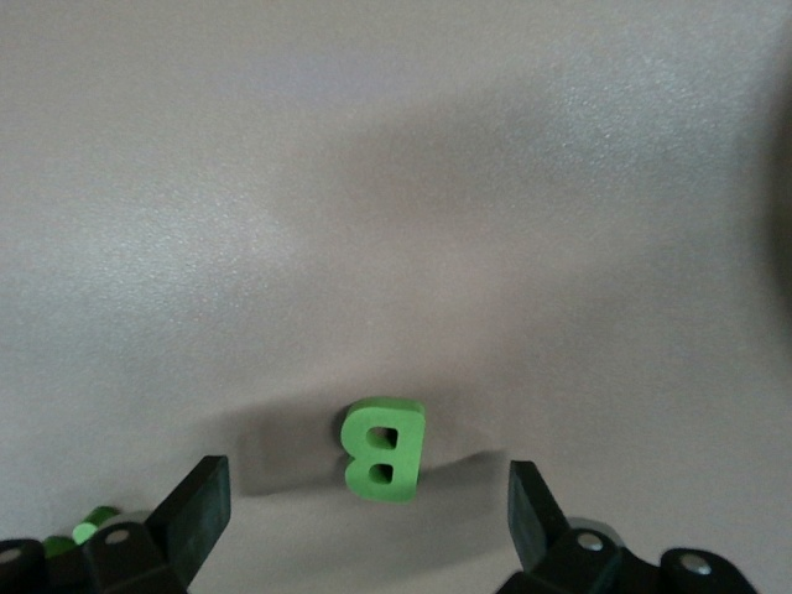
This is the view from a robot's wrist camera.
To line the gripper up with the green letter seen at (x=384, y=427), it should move 0.2 inches to the right and 0.9 inches up.
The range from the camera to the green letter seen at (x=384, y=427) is 6.0 inches.
